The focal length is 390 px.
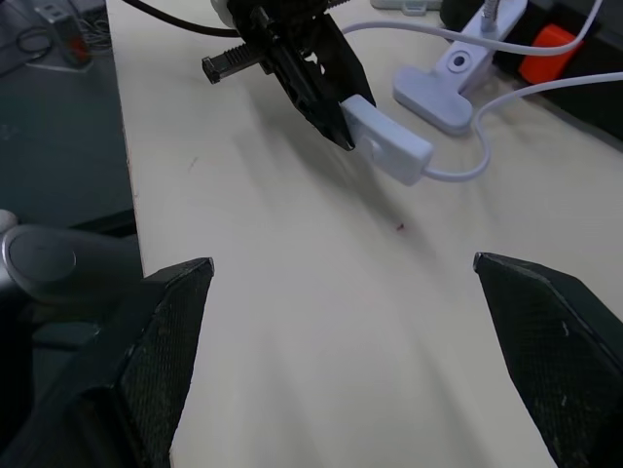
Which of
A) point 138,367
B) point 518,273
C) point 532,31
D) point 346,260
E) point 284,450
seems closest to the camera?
point 138,367

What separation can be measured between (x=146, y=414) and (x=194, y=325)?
0.028 meters

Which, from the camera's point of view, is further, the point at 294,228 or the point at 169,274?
the point at 294,228

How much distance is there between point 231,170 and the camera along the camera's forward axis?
27.4 centimetres

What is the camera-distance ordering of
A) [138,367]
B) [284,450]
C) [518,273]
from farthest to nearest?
[284,450]
[518,273]
[138,367]

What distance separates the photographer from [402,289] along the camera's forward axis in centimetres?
23.4

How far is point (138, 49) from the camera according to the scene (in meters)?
0.334

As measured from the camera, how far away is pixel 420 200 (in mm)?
269

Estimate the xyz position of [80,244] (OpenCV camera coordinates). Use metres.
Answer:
(-0.230, 0.011, 0.388)

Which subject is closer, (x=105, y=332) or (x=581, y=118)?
(x=105, y=332)

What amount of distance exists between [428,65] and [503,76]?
0.067 meters

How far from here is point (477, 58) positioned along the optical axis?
11.83 inches

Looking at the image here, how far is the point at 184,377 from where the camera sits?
0.081 metres

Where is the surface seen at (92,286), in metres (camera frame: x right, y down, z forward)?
(-0.215, 0.053, 0.383)

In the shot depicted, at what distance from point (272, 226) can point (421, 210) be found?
103 mm

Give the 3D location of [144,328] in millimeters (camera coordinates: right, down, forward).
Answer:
(-27, 16, 64)

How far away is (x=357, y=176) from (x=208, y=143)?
113mm

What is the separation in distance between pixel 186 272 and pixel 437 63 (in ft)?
1.012

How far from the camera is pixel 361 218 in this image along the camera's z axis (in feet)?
0.849

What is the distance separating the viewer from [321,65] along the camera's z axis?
0.233 m

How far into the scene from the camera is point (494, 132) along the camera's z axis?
30.7 cm

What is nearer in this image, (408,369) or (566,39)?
(408,369)
